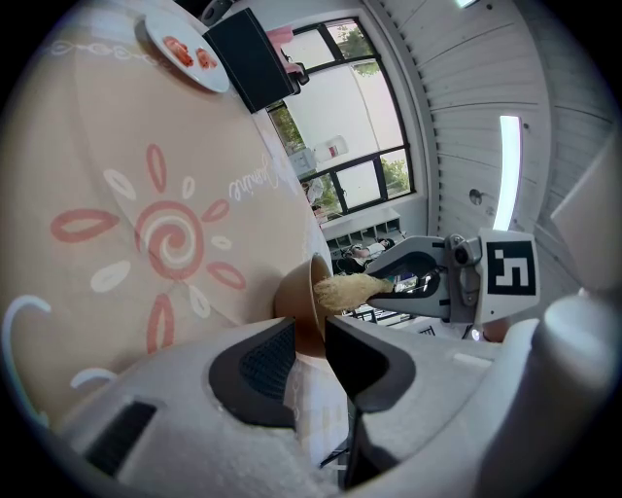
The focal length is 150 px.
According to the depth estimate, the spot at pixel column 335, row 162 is 252 centimetres from the camera.
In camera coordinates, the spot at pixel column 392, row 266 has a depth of 17 centimetres.
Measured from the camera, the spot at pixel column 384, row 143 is 227 centimetres away.
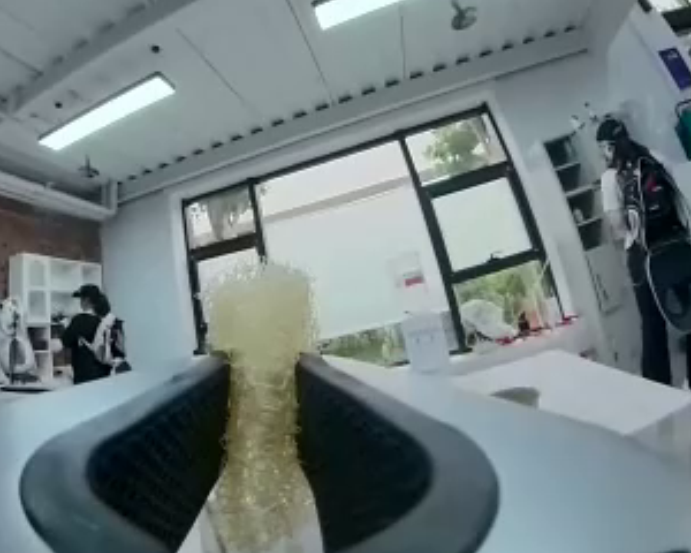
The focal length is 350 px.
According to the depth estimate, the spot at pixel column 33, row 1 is 106 centimetres from the camera.
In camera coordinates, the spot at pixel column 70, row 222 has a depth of 324 centimetres.
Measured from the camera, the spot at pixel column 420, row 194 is 355 centimetres away.
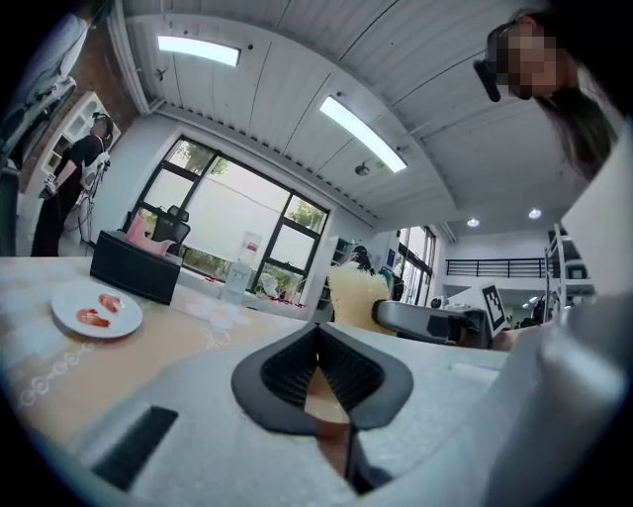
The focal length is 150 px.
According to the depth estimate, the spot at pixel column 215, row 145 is 224 centimetres from the camera.
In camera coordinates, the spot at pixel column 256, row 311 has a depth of 51 centimetres.
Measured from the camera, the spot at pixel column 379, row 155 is 161 centimetres away.
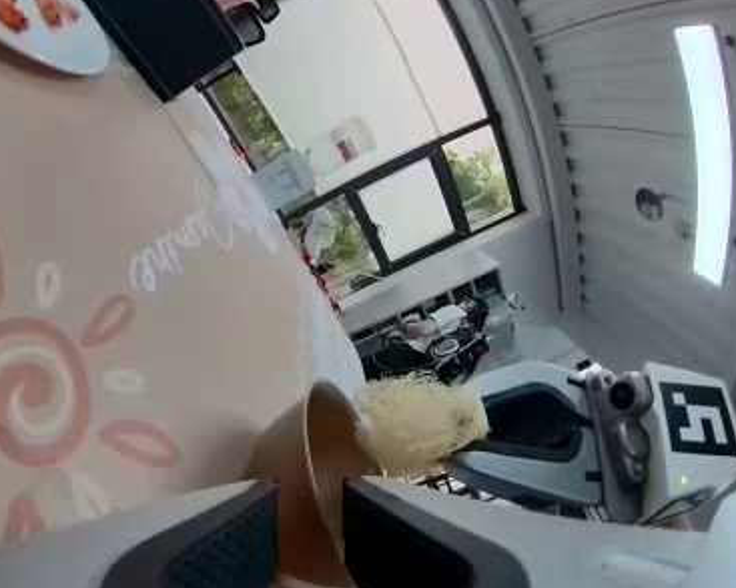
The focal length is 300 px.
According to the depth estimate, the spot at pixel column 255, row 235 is 34 centimetres from the camera.
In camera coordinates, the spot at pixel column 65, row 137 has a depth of 10 centimetres.
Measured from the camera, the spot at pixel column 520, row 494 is 15 centimetres away.
